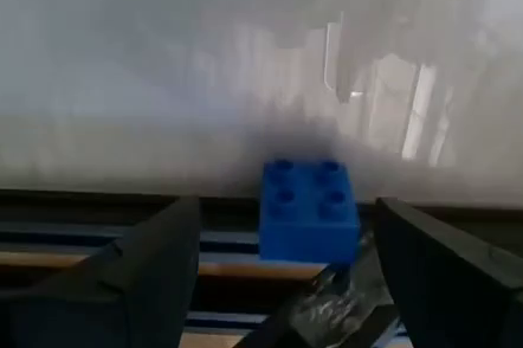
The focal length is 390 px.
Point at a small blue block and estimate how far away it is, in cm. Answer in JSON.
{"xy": [309, 229], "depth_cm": 12.6}
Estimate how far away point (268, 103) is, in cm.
13.4
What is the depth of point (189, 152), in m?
0.150
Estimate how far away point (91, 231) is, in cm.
16.6
